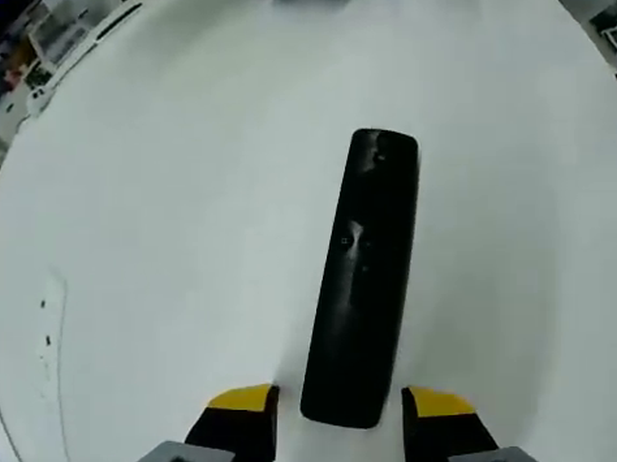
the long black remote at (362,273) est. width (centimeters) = 3.9
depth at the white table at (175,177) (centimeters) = 15.8
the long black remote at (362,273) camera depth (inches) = 5.1
